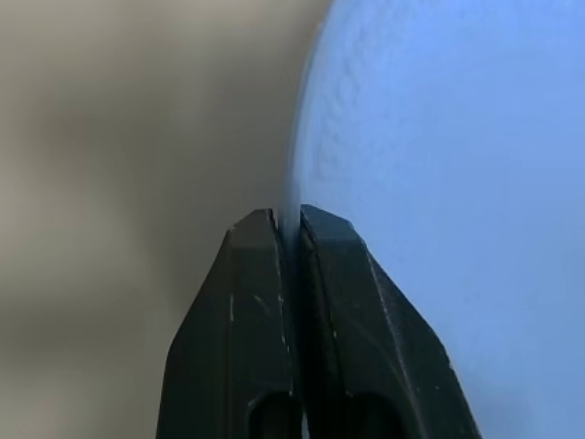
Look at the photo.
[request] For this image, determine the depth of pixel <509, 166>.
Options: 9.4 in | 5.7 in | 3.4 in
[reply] 5.7 in
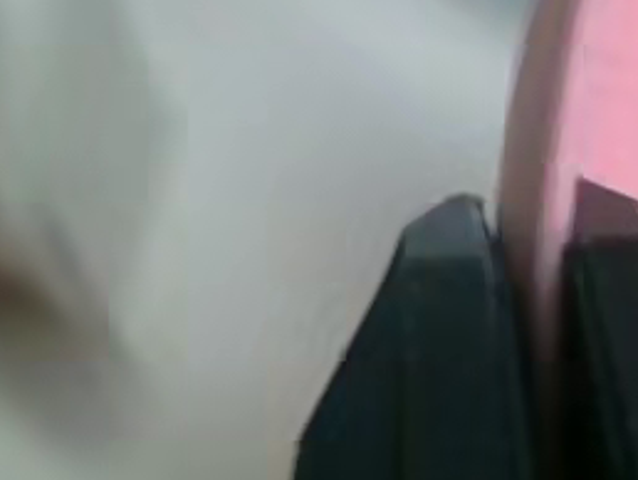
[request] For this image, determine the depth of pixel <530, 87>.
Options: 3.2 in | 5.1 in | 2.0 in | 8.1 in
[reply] 3.2 in
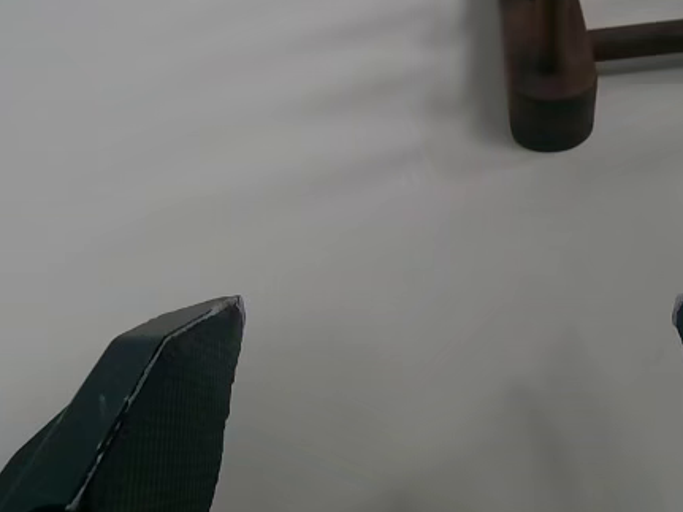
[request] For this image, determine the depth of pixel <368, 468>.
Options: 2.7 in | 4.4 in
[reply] 4.4 in
